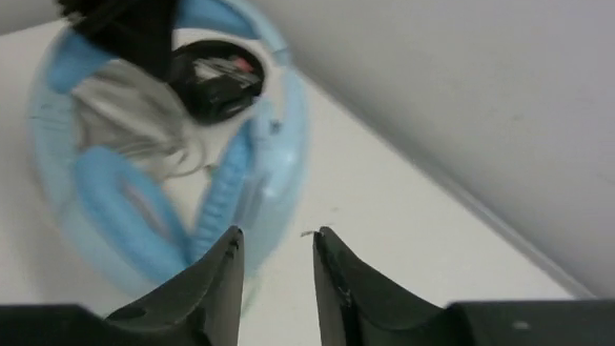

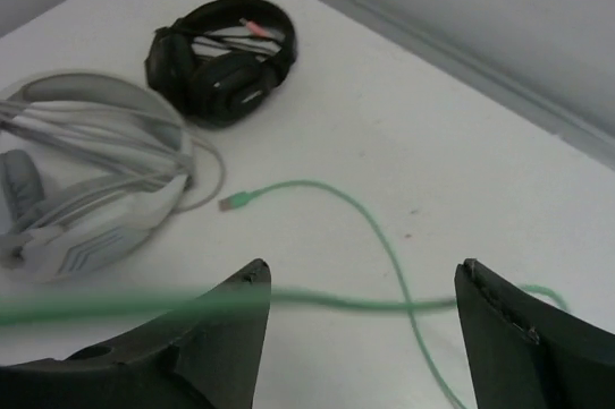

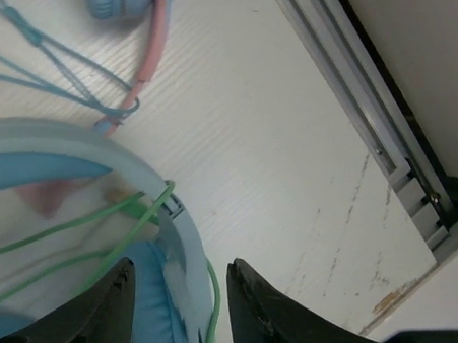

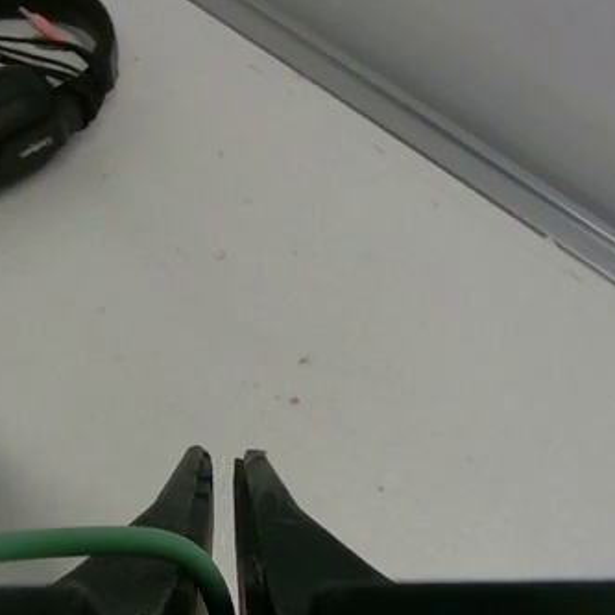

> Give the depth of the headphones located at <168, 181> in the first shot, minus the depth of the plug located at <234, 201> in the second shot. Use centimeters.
10.5cm
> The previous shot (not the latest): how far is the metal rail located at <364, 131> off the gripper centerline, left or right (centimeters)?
Right 14.6cm
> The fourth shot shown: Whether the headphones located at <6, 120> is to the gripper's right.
No
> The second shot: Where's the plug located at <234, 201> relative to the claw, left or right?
Left
